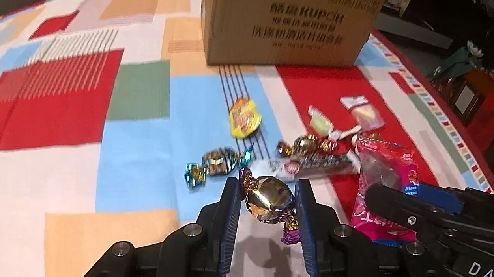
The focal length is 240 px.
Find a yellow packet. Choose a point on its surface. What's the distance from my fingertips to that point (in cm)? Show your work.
Where the fingertips would meet: pixel (267, 187), depth ≈ 13.1 cm
Yellow packet: pixel (245, 117), depth ≈ 23.3 cm
Ahead = object depth - fingertip depth = 23.3 - 13.1 = 10.2 cm
Right of the fingertips ≈ -2.1 cm
Down from the fingertips ≈ -4.1 cm
Distance = √(ahead² + right² + down²) = √(10.2² + (-2.1)² + (-4.1)²) = 11.2 cm
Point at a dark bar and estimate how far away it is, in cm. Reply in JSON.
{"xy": [314, 167], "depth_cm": 21.2}
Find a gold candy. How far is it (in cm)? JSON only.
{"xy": [269, 200], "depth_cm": 11.7}
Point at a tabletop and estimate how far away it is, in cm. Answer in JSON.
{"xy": [73, 156], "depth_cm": 17.6}
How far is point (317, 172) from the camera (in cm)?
21.7
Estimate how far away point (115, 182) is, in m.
0.174
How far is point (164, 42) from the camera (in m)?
0.323
